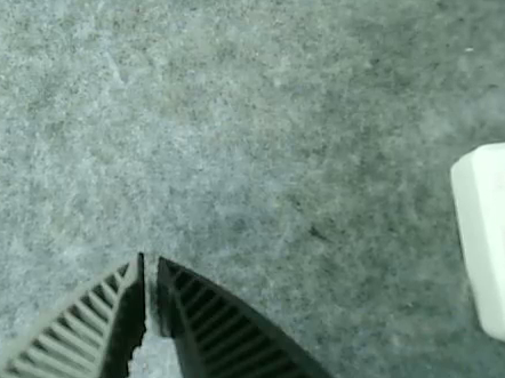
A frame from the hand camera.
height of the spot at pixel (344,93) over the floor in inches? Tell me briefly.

It's 0.0 inches up.

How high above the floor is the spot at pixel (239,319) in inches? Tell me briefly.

Its height is 2.1 inches.

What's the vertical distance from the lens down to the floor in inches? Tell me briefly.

The camera is at 6.1 inches.

